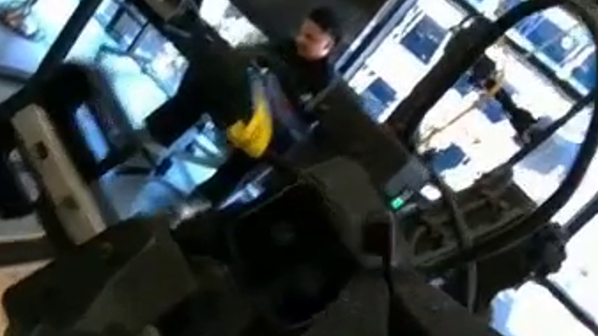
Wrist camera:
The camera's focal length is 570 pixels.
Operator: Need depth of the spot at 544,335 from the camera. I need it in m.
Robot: I'd say 3.05 meters.
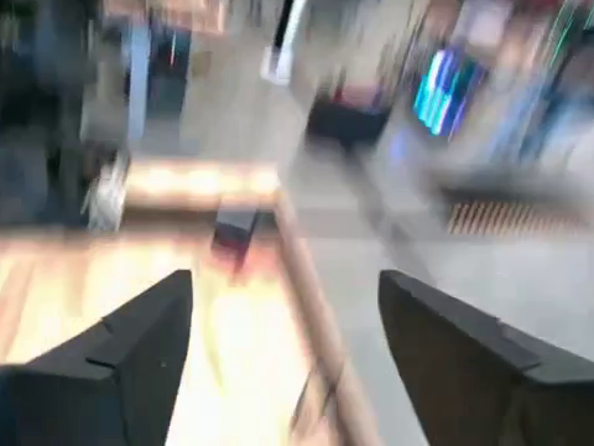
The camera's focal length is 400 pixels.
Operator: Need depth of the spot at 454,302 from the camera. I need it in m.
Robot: I'd say 0.09 meters.
